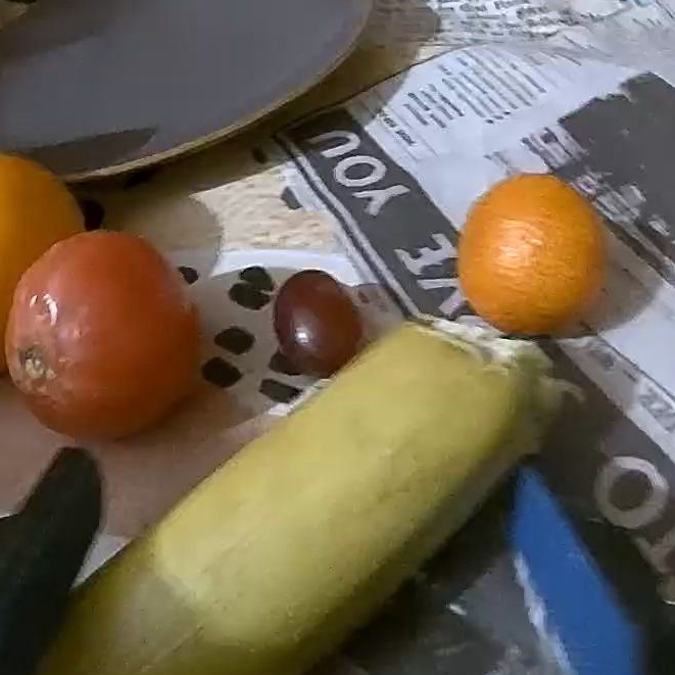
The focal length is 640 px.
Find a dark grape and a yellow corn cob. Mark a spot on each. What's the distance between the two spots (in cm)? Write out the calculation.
Dark grape: at (316, 322), depth ≈ 14.5 cm
Yellow corn cob: at (290, 567), depth ≈ 8.9 cm
Offset in the image plane ≈ 3.5 cm
Depth offset = 14.5 - 8.9 = 5.6 cm
Total distance = √(offset in the image plane² + depth offset²) = √(3.5² + 5.6²) = 6.6 cm
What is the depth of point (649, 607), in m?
0.067
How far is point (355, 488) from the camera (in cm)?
9.4
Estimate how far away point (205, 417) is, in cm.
14.6
